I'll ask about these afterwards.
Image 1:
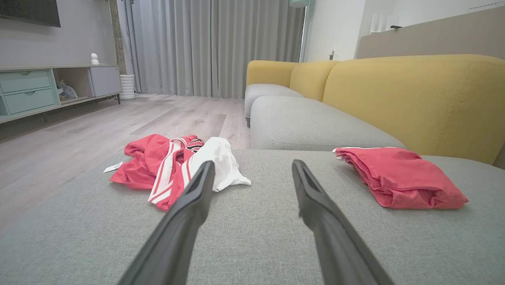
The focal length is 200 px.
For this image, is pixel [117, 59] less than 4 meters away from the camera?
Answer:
Yes.
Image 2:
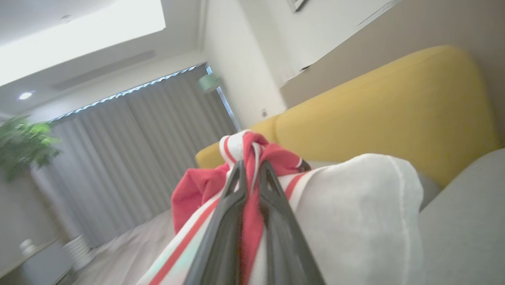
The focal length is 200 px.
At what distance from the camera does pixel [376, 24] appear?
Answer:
0.91 meters.
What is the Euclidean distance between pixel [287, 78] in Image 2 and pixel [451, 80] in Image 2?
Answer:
1.42 meters.
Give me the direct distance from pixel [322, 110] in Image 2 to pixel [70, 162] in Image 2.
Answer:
3.71 meters.
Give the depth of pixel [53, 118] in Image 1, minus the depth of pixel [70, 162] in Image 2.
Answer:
-1.04 meters.
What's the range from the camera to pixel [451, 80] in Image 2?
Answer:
0.57 meters.
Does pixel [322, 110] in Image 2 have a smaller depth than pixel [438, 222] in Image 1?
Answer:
No.
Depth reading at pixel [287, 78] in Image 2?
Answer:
1.90 meters.
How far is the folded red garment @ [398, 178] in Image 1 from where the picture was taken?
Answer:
0.30 meters.
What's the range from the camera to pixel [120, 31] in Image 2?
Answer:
2.38 meters.
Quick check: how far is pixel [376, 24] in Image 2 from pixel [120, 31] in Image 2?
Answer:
2.75 meters.
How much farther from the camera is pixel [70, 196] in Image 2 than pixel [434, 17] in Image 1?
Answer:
1.58 meters.
